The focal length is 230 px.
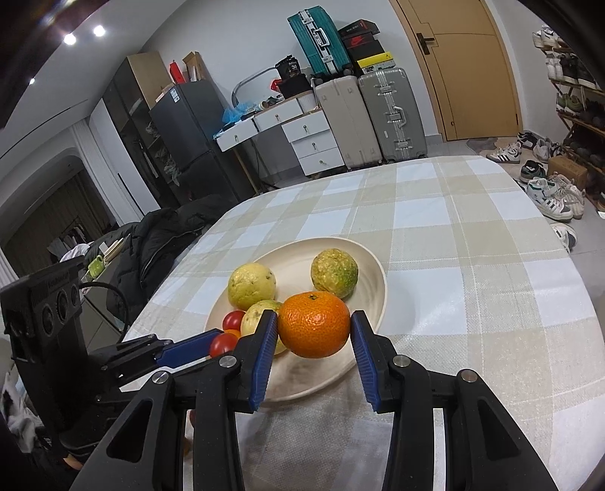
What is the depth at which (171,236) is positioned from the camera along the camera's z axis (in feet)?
2.509

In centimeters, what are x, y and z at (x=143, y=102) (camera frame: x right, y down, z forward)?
(-189.6, -177.7, 160.1)

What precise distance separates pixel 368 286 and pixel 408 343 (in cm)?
7.4

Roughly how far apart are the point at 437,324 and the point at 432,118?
222.3 centimetres

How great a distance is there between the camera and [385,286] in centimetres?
19.0

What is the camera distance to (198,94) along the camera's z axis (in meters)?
1.601

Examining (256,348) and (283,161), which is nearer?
(256,348)

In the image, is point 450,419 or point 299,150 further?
point 299,150

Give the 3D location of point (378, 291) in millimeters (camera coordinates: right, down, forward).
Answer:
(60, 28, 207)

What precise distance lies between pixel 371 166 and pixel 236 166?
1313 millimetres

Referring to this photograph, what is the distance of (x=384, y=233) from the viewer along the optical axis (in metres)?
0.292

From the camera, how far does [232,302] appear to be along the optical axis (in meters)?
0.242

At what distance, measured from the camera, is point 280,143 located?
200.5 cm

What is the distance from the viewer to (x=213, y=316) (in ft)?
0.824

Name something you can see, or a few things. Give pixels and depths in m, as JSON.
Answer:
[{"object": "orange", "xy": [313, 324], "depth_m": 0.113}]

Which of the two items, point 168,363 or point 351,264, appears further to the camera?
point 351,264

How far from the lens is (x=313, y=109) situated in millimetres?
1510

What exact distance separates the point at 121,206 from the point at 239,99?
2378 mm
